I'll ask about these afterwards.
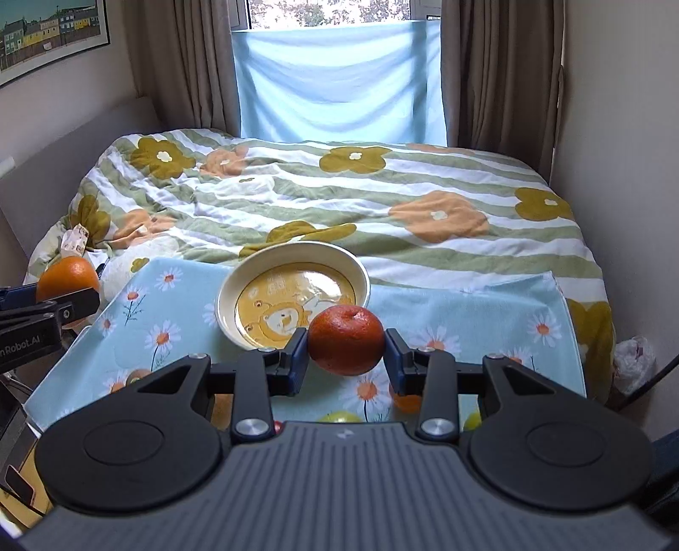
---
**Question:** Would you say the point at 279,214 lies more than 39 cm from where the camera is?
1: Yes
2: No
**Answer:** 1

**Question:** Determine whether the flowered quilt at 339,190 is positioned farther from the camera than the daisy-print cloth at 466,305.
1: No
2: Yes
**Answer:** 2

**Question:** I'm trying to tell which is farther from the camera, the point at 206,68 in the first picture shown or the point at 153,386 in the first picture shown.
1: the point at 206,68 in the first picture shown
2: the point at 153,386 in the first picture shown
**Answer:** 1

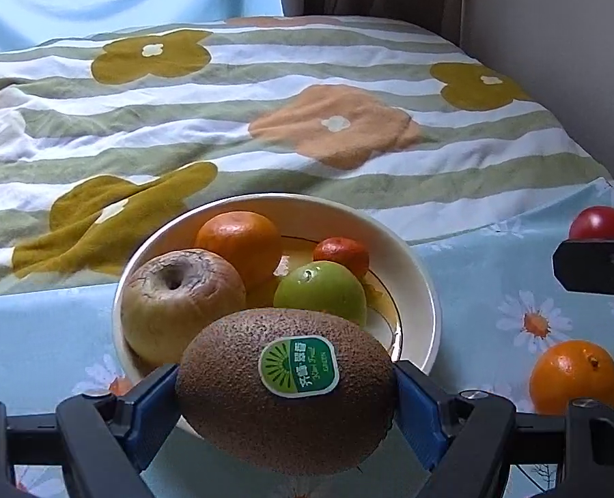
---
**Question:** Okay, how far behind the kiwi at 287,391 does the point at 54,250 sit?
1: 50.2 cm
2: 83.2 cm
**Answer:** 1

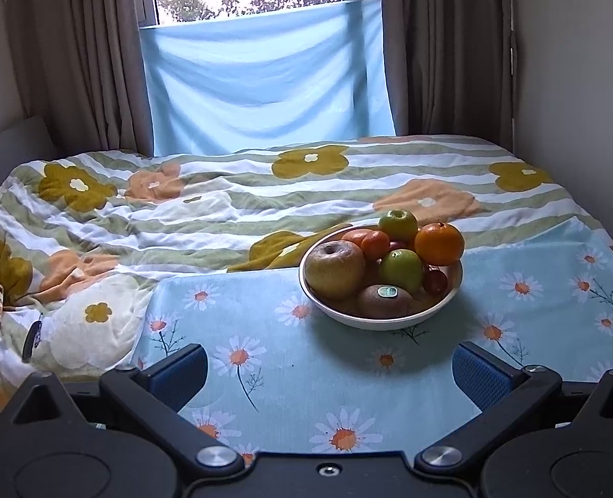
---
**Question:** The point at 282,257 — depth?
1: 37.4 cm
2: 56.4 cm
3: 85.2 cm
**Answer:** 3

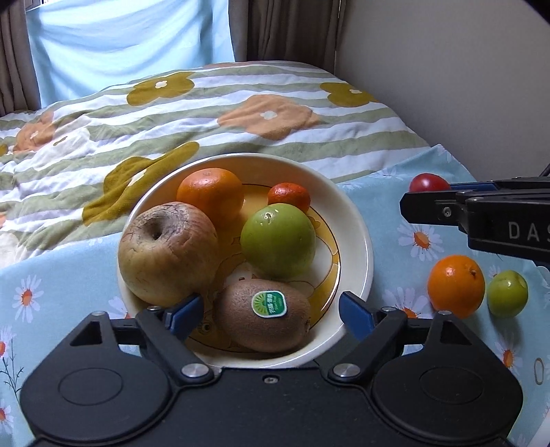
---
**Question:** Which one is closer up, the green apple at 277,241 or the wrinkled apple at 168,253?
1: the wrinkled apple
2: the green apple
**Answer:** 1

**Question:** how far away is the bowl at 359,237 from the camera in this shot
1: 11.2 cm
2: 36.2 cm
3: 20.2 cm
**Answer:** 3

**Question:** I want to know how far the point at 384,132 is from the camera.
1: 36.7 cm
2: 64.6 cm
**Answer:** 2

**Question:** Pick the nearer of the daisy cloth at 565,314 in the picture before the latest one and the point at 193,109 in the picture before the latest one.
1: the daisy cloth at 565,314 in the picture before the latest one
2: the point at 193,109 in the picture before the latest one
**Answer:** 1

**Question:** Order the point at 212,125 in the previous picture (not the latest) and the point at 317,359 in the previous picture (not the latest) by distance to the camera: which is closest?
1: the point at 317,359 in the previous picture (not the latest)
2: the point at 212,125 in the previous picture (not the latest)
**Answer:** 1

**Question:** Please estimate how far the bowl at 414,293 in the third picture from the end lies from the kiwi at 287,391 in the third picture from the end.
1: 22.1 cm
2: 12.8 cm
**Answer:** 1

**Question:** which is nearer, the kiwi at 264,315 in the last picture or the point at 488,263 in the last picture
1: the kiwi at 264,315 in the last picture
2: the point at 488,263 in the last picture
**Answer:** 1

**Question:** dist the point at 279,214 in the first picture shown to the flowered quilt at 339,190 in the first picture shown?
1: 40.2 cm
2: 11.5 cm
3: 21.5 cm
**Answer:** 3

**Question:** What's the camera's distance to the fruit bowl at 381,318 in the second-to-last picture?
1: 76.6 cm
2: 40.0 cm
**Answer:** 2

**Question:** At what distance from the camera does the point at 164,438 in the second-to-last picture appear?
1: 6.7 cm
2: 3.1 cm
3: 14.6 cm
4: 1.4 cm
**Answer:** 1

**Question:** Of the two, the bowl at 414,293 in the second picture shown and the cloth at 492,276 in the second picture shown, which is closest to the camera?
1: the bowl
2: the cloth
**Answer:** 1

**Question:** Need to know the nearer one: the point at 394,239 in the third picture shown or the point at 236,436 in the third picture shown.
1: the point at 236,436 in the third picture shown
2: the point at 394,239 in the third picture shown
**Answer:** 1

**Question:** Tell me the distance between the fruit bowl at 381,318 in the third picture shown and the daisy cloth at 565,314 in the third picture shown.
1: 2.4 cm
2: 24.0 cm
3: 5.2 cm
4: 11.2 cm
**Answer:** 2

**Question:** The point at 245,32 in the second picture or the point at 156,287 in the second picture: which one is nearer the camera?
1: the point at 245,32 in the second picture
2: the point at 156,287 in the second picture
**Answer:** 2

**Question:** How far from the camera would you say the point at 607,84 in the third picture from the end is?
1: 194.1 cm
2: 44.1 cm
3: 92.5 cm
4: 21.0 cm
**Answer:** 3

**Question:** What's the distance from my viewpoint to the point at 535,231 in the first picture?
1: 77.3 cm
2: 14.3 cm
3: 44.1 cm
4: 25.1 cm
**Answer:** 1

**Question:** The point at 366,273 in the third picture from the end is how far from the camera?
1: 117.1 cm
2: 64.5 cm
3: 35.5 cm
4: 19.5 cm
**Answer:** 3

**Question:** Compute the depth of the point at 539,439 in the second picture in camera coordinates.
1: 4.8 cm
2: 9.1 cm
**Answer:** 2

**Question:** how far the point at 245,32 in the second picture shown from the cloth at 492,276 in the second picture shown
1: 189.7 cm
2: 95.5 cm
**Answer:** 2

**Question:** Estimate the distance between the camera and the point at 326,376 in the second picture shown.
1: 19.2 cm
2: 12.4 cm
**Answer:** 2

